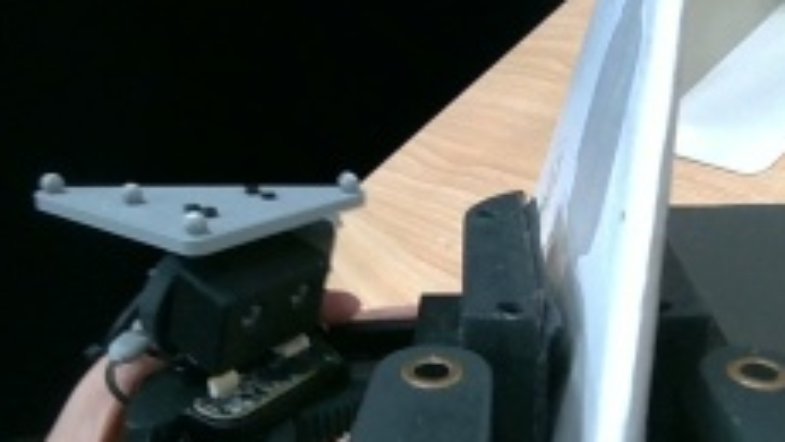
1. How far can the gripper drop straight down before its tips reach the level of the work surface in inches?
about 5.6 inches
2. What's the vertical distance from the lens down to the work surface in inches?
about 8.0 inches
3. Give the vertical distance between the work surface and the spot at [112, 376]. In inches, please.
about 4.8 inches
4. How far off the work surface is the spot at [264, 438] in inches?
about 3.7 inches
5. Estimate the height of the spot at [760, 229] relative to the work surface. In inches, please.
about 0.0 inches
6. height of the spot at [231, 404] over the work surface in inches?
about 4.1 inches
